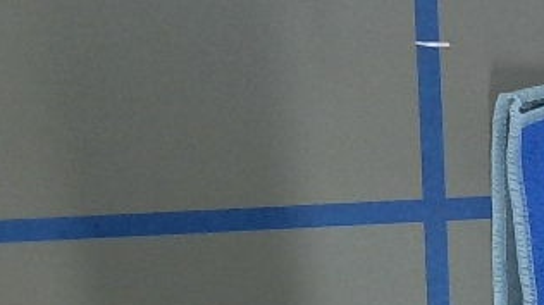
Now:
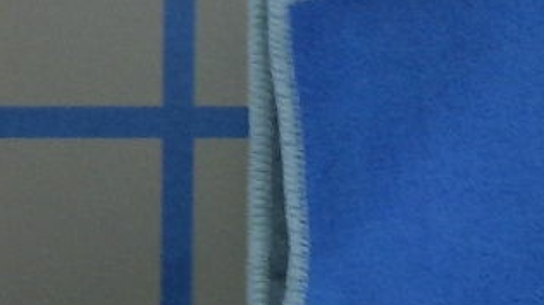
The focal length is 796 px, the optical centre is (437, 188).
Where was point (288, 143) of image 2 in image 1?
[519, 223]
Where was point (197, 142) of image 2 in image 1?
[448, 223]
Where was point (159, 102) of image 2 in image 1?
[420, 196]
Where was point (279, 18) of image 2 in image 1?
[515, 137]
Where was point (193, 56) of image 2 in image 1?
[443, 162]
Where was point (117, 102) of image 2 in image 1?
[391, 198]
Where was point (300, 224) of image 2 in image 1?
[529, 279]
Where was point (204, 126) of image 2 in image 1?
[452, 212]
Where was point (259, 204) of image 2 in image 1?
[498, 266]
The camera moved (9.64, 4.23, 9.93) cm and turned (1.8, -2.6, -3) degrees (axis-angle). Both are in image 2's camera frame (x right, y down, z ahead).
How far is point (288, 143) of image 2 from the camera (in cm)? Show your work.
Match in image 1: (519, 223)
Lens distortion: small
Without the rotation = (519, 223) rotated by (-1.8, 2.6, 3) degrees = (553, 254)
Shift in x = 553 − 288 = 265 px
Pixels from centre = 553 − 437 = 116 px
Depth = (focal length × move right − pixels from centre × move ahead) ÷ shift = (796 × 9.64 − 116 × 9.93) ÷ 265 = (7673.44 − 1151.88) ÷ 265 = 6521.56 ÷ 265 = 24.6 cm
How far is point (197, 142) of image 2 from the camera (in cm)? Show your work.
Match in image 1: (448, 223)
Lens distortion: small
Without the rotation = (448, 223) rotated by (-1.8, 2.6, 3) degrees = (482, 250)
Shift in x = 482 − 197 = 285 px
Pixels from centre = 482 − 437 = 45 px
Depth = (focal length × move right − pixels from centre × move ahead) ÷ shift = (796 × 9.64 − 45 × 9.93) ÷ 285 = (7673.44 − 446.85) ÷ 285 = 7226.59 ÷ 285 = 25.4 cm
